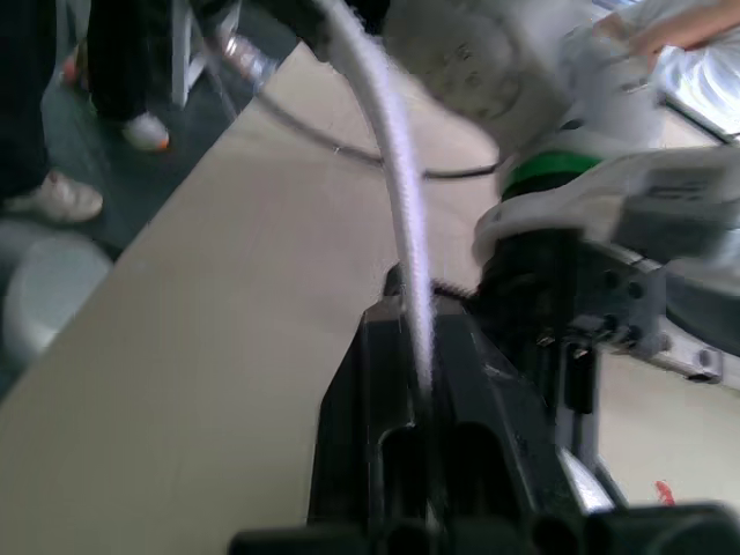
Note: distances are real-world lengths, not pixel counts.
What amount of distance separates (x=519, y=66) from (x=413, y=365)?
0.446 feet

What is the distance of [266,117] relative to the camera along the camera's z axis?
243 mm

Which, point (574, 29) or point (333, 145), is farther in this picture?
point (333, 145)

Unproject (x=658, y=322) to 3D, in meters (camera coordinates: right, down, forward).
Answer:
(0.084, 0.012, 0.130)

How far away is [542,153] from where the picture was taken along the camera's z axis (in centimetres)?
17.0

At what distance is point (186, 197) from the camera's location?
0.196m

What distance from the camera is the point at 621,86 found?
164 millimetres

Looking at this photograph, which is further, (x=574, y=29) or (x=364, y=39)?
(x=574, y=29)

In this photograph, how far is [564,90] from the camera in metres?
0.164

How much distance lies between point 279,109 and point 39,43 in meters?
0.873

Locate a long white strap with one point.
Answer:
(411, 231)

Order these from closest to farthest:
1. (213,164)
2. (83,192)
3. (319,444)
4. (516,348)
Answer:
(319,444), (516,348), (213,164), (83,192)

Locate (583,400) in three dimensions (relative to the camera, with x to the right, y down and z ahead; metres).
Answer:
(0.060, 0.034, 0.126)

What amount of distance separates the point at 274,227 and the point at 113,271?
6.9 centimetres

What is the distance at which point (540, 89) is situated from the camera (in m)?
0.163

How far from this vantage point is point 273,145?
0.235 meters

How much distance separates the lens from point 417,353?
69mm
